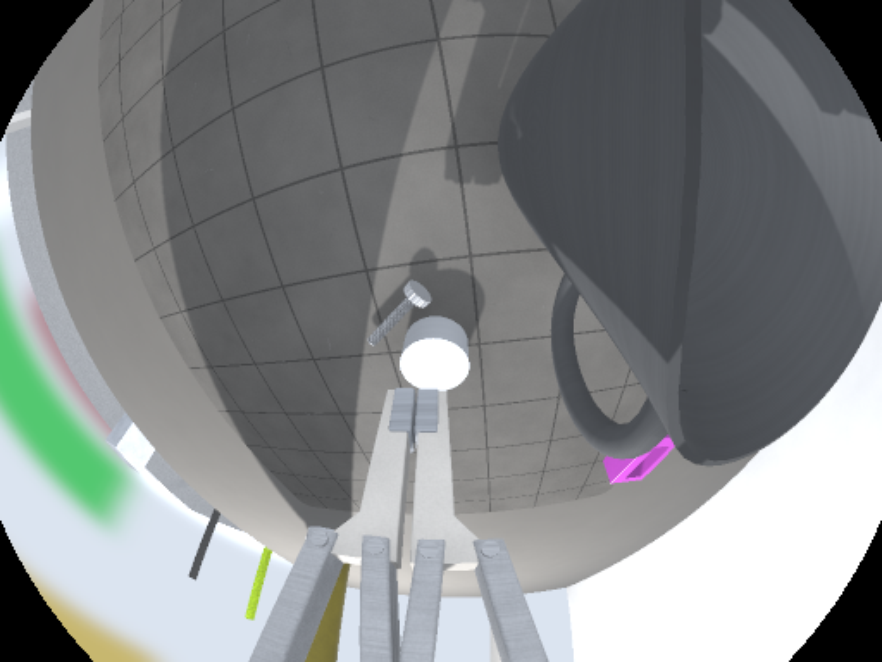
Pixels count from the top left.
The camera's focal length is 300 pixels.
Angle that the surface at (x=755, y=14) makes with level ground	89°
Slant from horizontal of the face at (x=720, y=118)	87°
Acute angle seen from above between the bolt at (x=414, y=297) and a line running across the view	47°
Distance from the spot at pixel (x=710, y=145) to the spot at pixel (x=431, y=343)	15.9 cm
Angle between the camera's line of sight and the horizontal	56°
